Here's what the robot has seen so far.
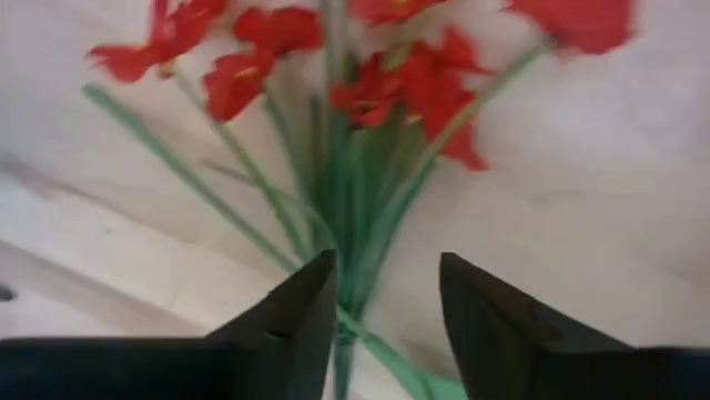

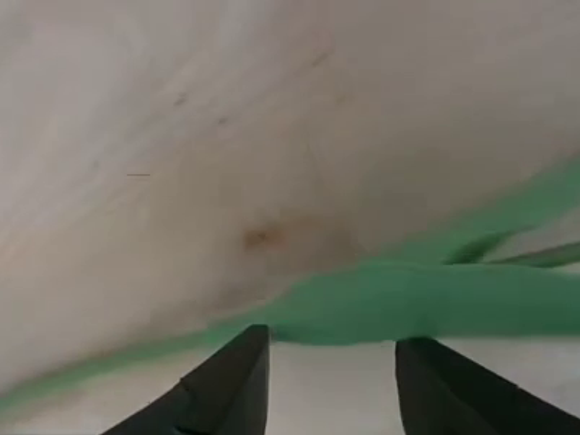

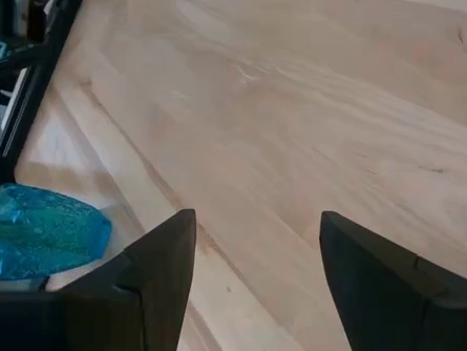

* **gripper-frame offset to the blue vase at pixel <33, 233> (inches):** left: 7 / down: 4 / forward: 6
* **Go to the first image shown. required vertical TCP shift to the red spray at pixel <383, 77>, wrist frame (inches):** up: 2
